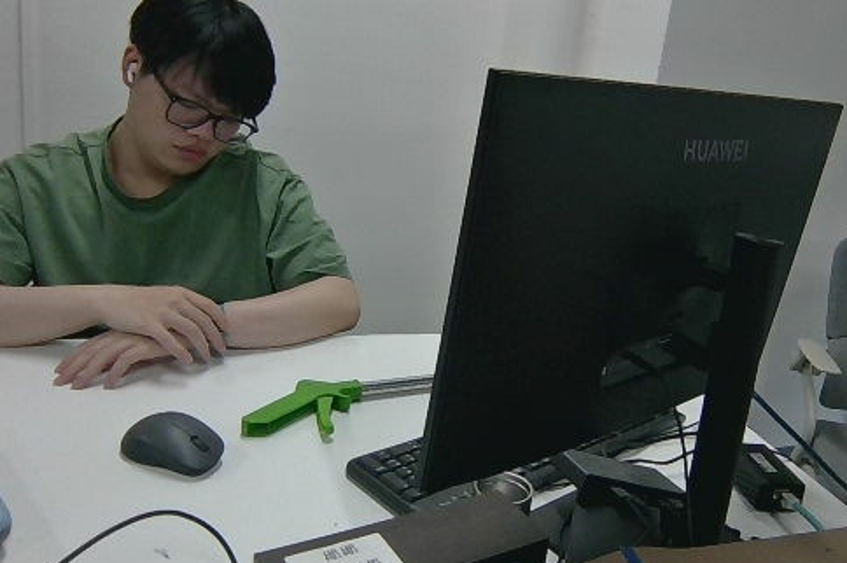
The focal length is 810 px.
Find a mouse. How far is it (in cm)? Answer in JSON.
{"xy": [174, 441], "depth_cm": 82.5}
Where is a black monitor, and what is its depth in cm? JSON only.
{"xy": [613, 191], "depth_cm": 61.9}
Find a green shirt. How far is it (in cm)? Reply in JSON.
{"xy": [235, 231], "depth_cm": 122.2}
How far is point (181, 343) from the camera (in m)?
1.007
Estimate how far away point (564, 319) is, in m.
0.634
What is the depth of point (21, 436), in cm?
84.1
